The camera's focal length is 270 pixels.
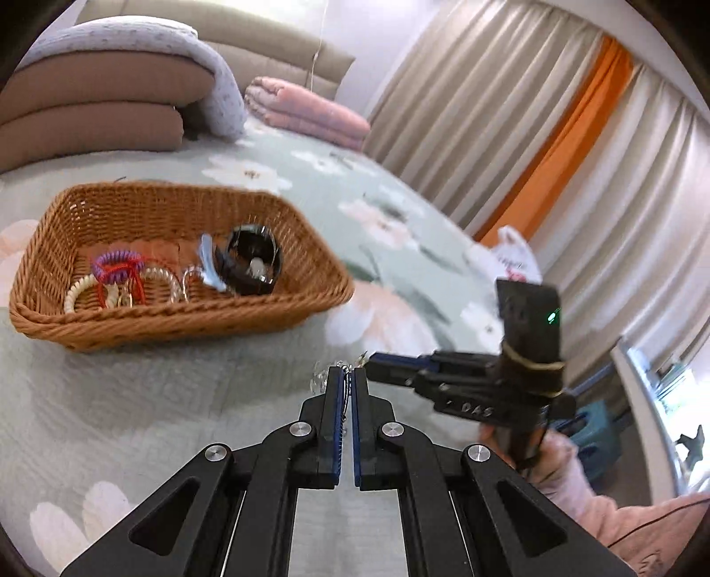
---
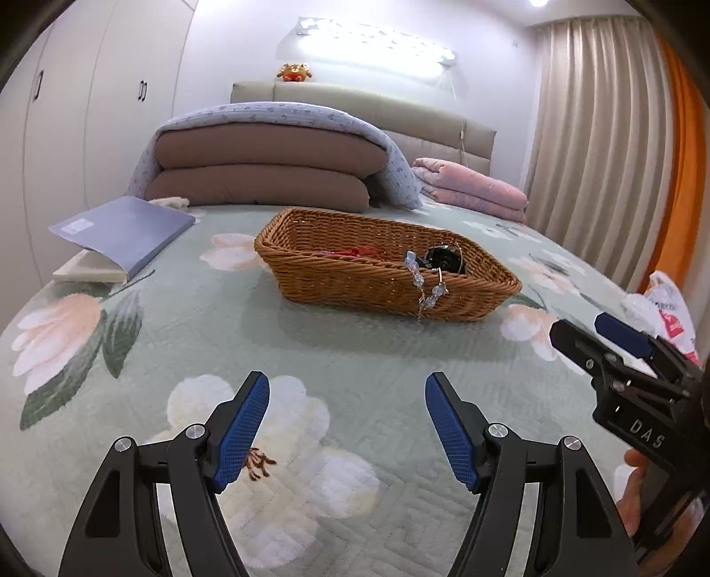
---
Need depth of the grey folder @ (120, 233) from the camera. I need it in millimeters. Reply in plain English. The depth is 296 millimetres.
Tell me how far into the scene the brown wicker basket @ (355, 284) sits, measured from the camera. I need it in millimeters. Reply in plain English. 256 millimetres from the camera.
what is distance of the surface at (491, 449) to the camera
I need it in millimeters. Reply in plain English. I'd estimate 66 millimetres.
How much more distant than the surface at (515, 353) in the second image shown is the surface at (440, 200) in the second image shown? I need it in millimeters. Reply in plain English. Estimated 990 millimetres.
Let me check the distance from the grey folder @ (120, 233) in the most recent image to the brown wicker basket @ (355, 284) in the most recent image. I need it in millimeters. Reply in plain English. 366 millimetres or so.
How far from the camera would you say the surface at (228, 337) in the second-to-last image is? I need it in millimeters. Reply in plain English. The depth is 219 millimetres.
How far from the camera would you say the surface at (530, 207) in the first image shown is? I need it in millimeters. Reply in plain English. It's roughly 1288 millimetres from the lens.
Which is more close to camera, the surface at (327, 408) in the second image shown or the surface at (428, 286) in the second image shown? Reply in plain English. The surface at (327, 408) in the second image shown is closest.
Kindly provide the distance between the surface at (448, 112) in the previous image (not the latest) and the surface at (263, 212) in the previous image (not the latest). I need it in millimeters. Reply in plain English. About 1812 millimetres.
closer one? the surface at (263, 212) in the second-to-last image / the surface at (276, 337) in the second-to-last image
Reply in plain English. The surface at (276, 337) in the second-to-last image is nearer the lens.
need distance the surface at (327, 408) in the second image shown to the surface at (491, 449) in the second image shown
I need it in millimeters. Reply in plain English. 129 millimetres or so.
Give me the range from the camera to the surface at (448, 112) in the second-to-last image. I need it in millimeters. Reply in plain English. 1439 millimetres or so.
